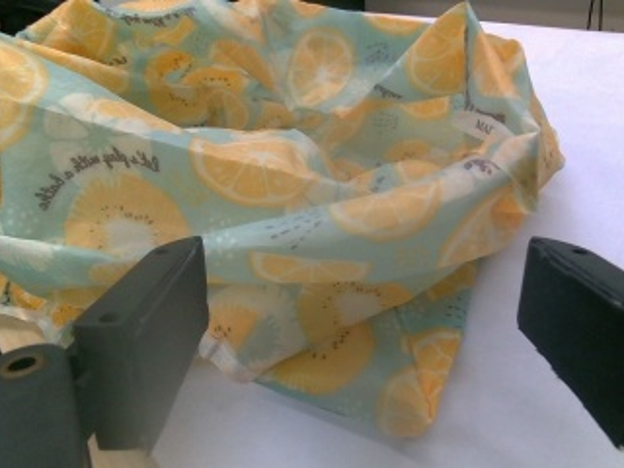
farther from camera: point column 279, row 303 than point column 272, row 34? Write 1 for yes and 0 for no.
0
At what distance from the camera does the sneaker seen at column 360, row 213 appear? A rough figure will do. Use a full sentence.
I'd need a view that shows the sneaker, and this one doesn't.
